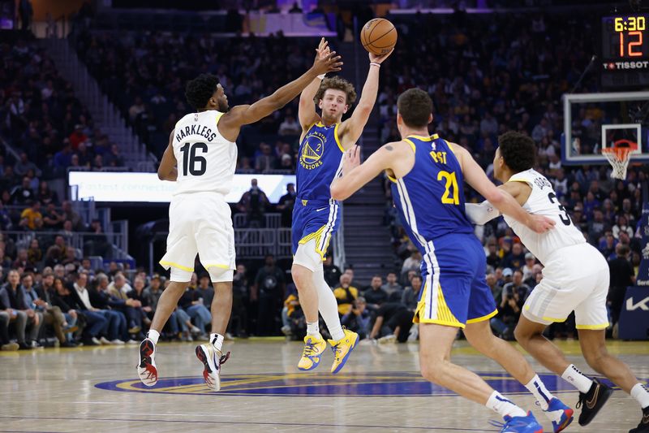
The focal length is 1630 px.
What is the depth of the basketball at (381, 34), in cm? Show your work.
Edge pixels: (378, 17), (378, 56)
True size ≈ 30.9 cm
Size in the image = 56 − 17 = 39 px
Distance from the camera = focal length × true size / size in the image = 1630 × 30.9 / 39 = 1291.5 cm
